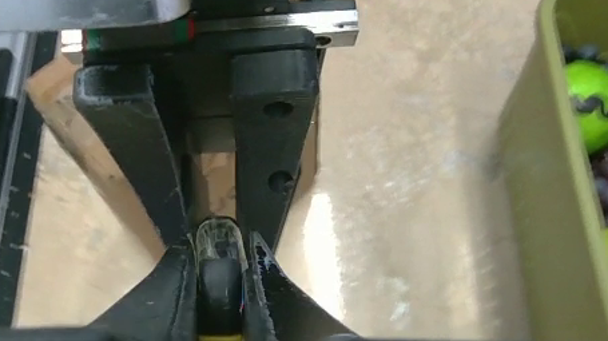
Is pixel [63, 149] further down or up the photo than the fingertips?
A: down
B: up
B
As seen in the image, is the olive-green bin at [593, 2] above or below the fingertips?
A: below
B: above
B
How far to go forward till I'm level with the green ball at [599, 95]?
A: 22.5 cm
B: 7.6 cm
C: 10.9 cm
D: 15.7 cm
A
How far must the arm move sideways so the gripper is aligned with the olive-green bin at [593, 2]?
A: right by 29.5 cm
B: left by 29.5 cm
A
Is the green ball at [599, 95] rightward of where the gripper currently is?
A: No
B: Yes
B
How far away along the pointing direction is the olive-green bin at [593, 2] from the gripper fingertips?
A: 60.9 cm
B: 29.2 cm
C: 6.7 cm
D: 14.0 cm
B
